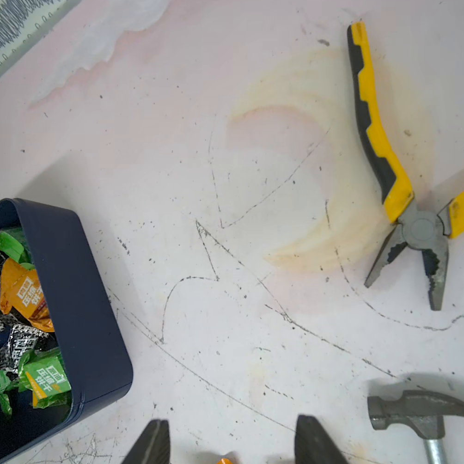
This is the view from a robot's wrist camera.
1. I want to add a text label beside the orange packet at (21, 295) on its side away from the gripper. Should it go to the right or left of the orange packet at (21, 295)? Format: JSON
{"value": "left"}
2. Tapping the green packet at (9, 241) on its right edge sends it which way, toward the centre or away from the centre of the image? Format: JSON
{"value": "away from the centre"}
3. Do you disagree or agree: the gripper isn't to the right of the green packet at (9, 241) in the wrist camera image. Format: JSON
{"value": "disagree"}
